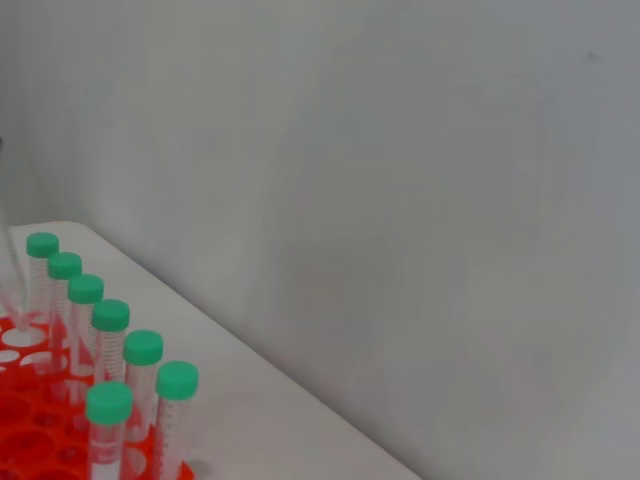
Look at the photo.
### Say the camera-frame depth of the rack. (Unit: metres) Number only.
0.35

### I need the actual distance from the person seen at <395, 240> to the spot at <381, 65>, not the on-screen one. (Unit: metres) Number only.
No person visible

